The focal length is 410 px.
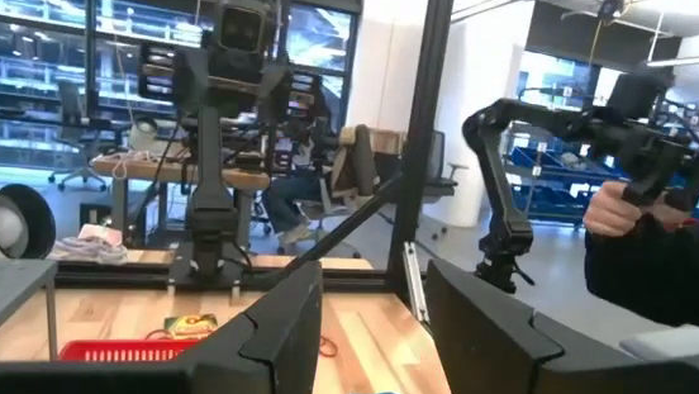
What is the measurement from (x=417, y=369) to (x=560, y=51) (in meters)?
5.144

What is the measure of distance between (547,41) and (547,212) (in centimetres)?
194.9

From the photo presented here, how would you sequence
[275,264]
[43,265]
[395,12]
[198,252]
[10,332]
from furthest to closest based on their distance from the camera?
1. [395,12]
2. [275,264]
3. [198,252]
4. [10,332]
5. [43,265]

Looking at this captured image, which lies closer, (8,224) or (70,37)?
(8,224)

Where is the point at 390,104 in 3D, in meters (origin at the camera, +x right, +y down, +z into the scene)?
(0.422, -0.955, 4.282)

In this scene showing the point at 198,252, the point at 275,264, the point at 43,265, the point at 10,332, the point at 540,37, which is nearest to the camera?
the point at 43,265

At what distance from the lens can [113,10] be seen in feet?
12.112

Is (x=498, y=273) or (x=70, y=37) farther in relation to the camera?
(x=70, y=37)

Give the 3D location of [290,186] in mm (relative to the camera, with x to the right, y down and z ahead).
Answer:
(-445, -75, 3085)

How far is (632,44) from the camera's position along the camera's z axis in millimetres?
4741

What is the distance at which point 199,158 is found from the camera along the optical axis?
2.319ft

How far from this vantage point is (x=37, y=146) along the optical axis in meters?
3.485

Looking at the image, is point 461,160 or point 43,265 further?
point 461,160

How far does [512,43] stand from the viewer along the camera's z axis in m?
4.133

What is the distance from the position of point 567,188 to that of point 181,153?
428.1 cm

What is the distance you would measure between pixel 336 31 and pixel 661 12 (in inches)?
135.85

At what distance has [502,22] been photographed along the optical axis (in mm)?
4112

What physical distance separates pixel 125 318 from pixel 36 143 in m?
3.807

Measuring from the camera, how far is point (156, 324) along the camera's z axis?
1.905 ft

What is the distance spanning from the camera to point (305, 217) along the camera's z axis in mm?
3143

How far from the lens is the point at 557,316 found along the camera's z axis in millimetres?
2838

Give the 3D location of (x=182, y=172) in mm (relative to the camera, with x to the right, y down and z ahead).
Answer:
(-735, -105, 1793)

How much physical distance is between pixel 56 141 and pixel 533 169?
4.718 m
